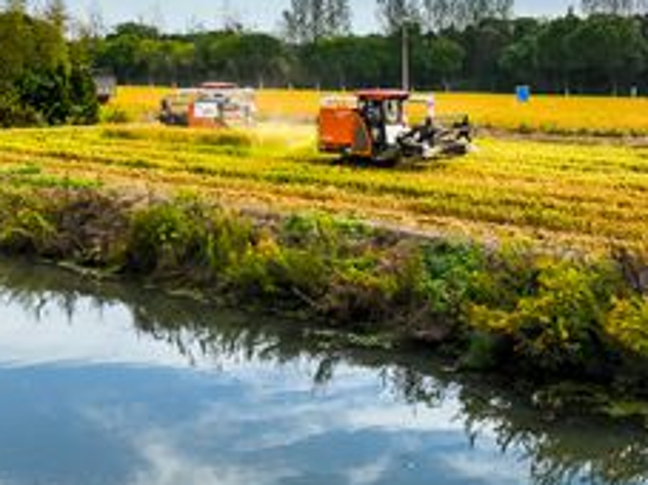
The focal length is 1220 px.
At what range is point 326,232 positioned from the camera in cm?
1663

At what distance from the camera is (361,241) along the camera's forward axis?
16.7 meters

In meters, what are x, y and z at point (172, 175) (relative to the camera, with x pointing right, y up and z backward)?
(-3.32, 1.47, -26.54)

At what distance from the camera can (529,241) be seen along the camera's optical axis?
51.8 feet

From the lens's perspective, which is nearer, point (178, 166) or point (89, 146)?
point (178, 166)

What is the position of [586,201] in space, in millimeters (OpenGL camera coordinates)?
(4416, 704, -20720)

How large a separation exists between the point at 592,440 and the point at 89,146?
2583cm

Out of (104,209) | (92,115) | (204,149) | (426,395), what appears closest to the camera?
(426,395)

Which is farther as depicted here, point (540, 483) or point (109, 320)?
point (109, 320)

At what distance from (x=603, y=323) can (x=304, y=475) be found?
3.40m

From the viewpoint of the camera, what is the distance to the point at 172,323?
1592cm

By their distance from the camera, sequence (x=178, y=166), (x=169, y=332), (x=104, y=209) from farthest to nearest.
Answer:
(x=178, y=166), (x=104, y=209), (x=169, y=332)

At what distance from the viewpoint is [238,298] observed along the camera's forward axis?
16.3 m

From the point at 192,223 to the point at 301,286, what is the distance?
3.14 meters

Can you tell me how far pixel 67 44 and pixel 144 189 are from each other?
1111 inches

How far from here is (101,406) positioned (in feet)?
40.3

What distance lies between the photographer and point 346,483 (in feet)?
33.1

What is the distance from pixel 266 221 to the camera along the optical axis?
60.8ft

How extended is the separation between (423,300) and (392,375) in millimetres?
1230

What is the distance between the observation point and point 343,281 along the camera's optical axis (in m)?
15.0

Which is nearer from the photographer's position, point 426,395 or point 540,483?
point 540,483

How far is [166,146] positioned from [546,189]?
49.7 feet

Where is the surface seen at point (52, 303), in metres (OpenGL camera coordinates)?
(-3.91, -0.88, -17.43)
